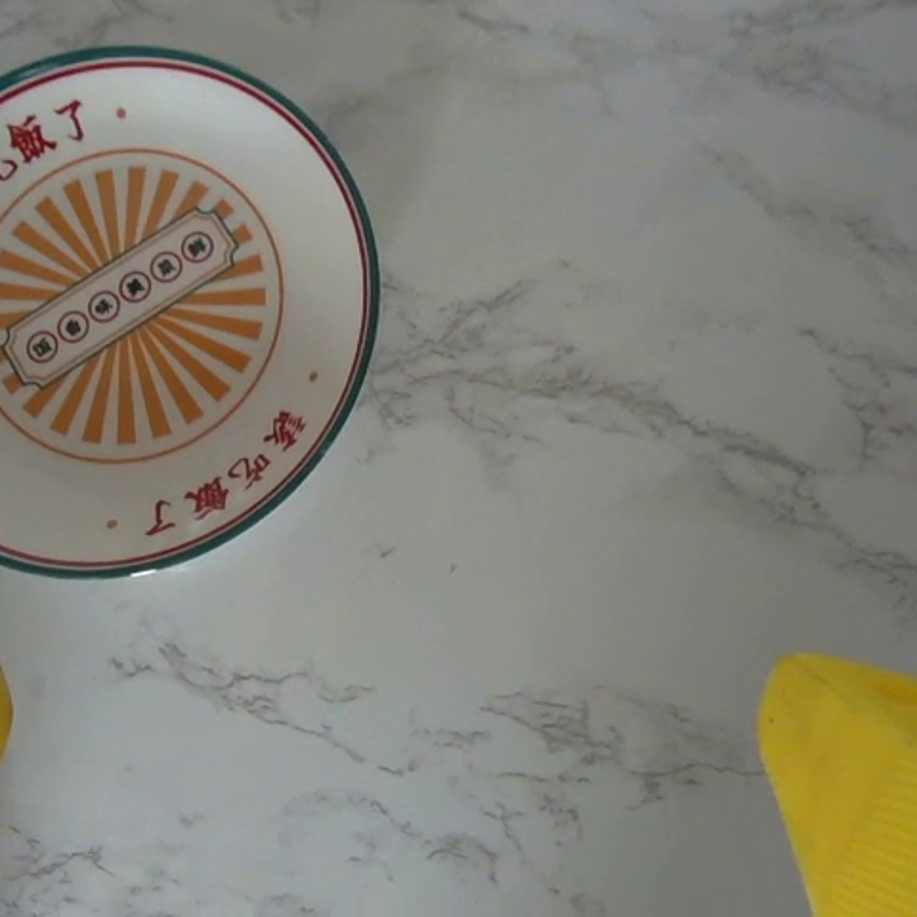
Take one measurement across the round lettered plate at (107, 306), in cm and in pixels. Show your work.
Real span ≈ 19.8 cm
Opposite edges: (108, 50), (108, 574)
Span in the image = 574 - 50 = 524 px
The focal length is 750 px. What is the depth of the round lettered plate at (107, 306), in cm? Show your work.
Distance from the camera = focal length · real span / span in the image = 750 · 19.8 / 524 = 28.3 cm
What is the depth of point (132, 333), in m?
0.288
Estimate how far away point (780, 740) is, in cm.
9.0
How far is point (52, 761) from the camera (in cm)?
27.6
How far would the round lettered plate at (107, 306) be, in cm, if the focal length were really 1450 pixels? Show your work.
Distance from the camera = focal length · real span / span in the image = 1450 · 19.8 / 524 = 54.8 cm
